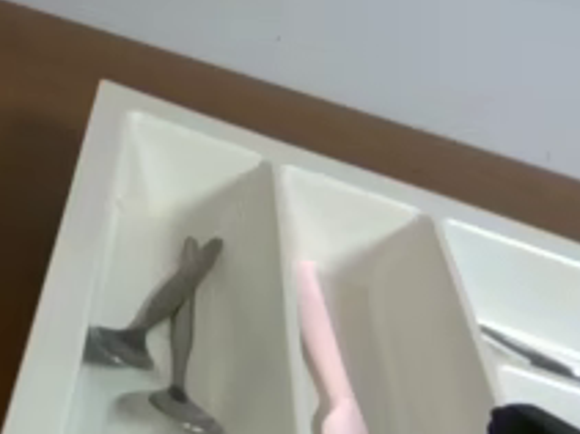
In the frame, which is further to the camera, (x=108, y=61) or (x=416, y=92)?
(x=416, y=92)

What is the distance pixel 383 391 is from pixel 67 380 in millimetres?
179

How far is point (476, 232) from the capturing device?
0.473 meters

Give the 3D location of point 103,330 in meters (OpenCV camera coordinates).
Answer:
(-0.075, 0.046, 0.356)

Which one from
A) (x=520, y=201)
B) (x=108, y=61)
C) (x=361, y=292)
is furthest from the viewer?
(x=520, y=201)

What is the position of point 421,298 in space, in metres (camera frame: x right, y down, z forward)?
(0.056, 0.036, 0.436)

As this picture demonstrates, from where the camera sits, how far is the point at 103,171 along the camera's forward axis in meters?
0.369

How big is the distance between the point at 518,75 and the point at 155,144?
1.099 feet

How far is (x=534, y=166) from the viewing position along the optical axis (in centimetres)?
71.5

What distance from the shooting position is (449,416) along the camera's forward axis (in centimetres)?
38.0

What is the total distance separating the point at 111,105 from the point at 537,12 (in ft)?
1.146

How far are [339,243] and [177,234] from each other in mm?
81

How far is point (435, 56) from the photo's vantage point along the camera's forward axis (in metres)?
0.658

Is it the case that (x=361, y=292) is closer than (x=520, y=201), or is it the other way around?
(x=361, y=292)

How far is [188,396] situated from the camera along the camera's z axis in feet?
1.180

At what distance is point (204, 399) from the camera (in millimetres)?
362

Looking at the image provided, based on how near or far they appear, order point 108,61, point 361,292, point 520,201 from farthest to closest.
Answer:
point 520,201
point 108,61
point 361,292

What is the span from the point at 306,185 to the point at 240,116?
5.90 inches

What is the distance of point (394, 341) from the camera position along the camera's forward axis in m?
0.435

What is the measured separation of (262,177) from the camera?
43.9 centimetres

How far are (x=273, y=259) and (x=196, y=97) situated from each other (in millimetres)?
221

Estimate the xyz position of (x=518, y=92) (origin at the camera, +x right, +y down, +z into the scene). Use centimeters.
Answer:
(15.5, -9.0, 68.3)
